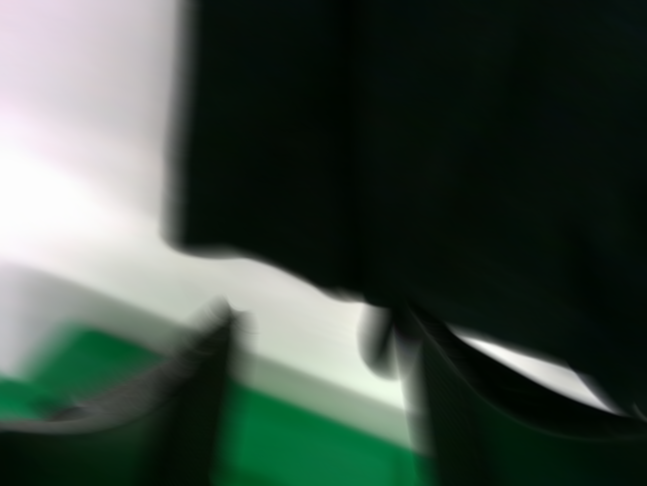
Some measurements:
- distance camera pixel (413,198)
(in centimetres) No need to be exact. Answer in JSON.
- {"estimate_cm": 17}
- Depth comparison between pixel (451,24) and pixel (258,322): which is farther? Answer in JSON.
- {"estimate": "pixel (258,322)"}
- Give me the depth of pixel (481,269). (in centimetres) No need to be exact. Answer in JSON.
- {"estimate_cm": 19}
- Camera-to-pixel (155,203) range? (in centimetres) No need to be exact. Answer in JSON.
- {"estimate_cm": 20}
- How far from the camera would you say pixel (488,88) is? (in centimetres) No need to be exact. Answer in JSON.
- {"estimate_cm": 16}
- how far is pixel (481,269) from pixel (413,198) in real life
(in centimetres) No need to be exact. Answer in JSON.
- {"estimate_cm": 4}
